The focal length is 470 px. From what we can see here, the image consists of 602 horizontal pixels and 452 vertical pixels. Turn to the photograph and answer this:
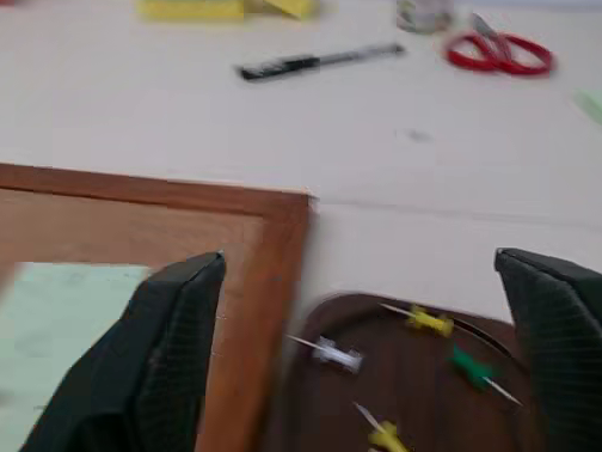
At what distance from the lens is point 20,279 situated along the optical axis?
0.189 m

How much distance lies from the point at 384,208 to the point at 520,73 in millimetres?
225

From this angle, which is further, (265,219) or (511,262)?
(265,219)

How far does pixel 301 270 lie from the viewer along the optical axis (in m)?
0.200

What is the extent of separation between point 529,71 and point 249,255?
1.009ft

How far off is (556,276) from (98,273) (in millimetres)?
169

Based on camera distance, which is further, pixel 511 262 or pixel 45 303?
pixel 45 303

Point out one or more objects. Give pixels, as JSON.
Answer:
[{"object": "dark-brown tray", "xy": [423, 389]}]

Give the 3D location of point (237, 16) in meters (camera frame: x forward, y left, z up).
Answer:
(0.461, 0.063, 0.207)

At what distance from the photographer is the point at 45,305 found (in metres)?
0.178

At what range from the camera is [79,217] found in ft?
0.715

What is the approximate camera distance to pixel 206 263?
9.3 centimetres

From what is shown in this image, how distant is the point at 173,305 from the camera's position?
2.85 inches

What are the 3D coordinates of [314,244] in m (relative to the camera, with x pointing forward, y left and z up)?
(0.216, -0.006, -0.009)

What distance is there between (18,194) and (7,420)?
0.126 m

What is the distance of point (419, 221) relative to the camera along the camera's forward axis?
232 mm

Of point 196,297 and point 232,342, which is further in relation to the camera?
point 232,342

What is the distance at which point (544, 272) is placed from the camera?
81 millimetres
